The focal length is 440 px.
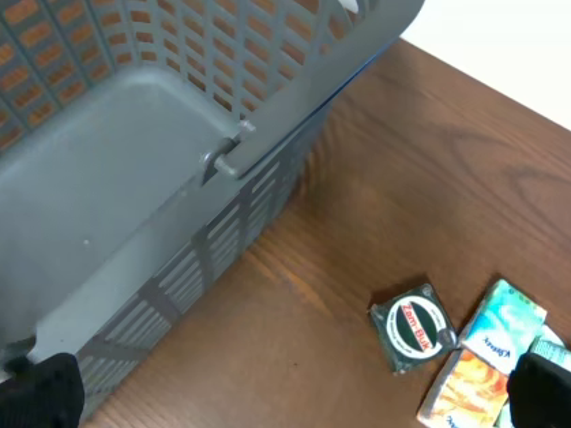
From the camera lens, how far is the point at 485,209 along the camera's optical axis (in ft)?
1.553

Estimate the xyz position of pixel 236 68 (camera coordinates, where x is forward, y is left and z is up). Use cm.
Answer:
(39.4, 4.3, 12.8)

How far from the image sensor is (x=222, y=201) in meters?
0.159

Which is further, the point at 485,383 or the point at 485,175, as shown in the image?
the point at 485,175

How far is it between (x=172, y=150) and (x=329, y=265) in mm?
195

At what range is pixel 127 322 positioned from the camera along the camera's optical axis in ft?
0.763

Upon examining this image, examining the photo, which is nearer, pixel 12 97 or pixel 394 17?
pixel 394 17

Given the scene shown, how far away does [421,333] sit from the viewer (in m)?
0.393

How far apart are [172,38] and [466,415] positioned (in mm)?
427

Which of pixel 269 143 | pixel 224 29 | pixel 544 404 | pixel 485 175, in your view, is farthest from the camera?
pixel 485 175

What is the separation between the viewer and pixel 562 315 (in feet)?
1.419

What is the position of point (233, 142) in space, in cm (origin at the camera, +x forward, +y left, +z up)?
(16.2, 1.9, 2.6)

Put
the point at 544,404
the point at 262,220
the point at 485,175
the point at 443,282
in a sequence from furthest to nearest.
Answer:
the point at 485,175 > the point at 443,282 > the point at 262,220 > the point at 544,404

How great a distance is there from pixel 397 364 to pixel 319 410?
0.080m

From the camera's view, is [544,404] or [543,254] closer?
[544,404]

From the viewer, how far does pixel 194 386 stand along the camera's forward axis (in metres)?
0.385

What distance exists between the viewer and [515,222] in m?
0.470

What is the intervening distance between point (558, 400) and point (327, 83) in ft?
0.446

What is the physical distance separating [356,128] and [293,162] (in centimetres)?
22.7

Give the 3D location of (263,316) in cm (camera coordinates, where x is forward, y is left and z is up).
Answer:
(41.3, 2.0, -9.6)

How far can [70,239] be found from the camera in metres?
0.406

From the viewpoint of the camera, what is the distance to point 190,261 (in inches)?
9.73

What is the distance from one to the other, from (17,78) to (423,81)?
42.8 cm
